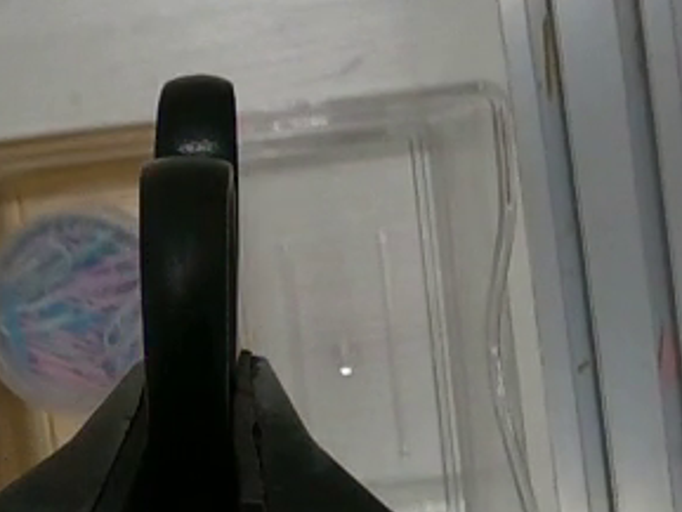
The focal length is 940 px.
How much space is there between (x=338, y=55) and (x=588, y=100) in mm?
87

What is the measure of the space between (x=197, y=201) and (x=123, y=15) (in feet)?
0.704

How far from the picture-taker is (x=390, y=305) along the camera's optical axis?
1.029ft

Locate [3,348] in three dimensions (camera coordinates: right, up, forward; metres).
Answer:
(-0.094, -0.026, 0.252)

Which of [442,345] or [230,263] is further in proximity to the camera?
[442,345]

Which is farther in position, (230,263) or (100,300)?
(100,300)

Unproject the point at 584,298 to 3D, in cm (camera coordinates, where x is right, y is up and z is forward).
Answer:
(8.3, -1.5, 33.2)

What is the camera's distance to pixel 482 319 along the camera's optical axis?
12.49 inches

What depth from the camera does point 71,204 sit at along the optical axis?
301 millimetres

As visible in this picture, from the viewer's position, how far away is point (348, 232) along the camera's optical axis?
0.310 m

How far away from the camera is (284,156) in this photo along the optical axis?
0.306 m

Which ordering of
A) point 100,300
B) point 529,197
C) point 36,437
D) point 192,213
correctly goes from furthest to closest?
point 529,197
point 36,437
point 100,300
point 192,213

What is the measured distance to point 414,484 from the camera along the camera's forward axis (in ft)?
1.048

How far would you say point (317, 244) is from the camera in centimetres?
31.0

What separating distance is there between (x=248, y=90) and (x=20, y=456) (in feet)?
0.458

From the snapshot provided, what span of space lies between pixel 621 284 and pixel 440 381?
0.236 feet

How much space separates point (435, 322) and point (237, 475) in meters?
0.220

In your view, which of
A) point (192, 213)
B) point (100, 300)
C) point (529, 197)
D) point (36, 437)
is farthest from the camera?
point (529, 197)

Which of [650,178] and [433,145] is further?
[650,178]

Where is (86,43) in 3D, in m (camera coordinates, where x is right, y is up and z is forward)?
(-0.083, 0.069, 0.298)

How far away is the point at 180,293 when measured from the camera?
104 mm

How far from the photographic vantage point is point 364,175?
1.015 feet

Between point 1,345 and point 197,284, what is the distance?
168 mm
